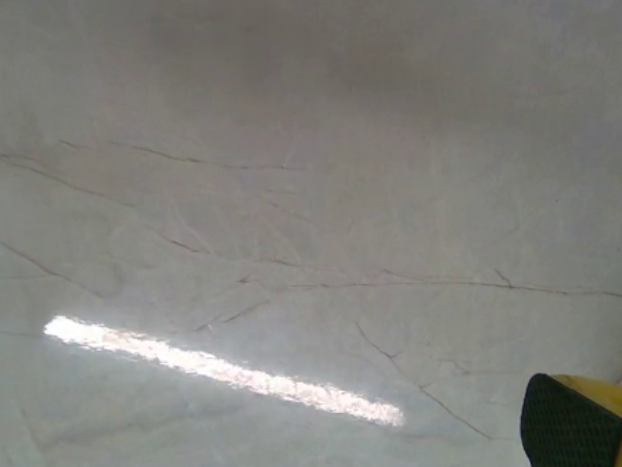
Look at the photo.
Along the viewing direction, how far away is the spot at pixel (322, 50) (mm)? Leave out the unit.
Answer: 133
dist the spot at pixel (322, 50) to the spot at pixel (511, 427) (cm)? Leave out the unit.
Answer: 12.9
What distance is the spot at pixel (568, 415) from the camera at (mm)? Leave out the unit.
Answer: 89
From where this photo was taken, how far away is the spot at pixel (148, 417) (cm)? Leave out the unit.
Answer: 15.7
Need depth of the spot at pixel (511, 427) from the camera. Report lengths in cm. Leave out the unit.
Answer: 18.0
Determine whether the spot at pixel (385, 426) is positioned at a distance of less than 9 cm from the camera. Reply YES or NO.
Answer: NO.
